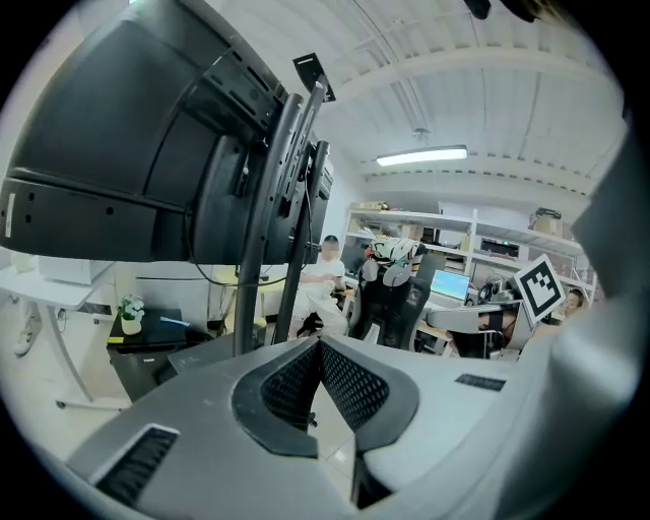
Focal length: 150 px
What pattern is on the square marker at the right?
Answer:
Black and white blocky squares
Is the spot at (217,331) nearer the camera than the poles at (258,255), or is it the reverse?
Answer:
the poles at (258,255)
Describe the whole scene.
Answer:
A wide fisheye view shows a bright room with a white ribbed ceiling and a lit rectangular light. The back of a big black screen on dark poles fills the upper left, and grey gripper parts fill the bottom. Farther back are seated people, an open laptop, an office chair and white shelves holding assorted items.
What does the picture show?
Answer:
A fisheye view of a workshop or office-like room, with the back of a large black screen on a stand in the foreground and people seated farther back.
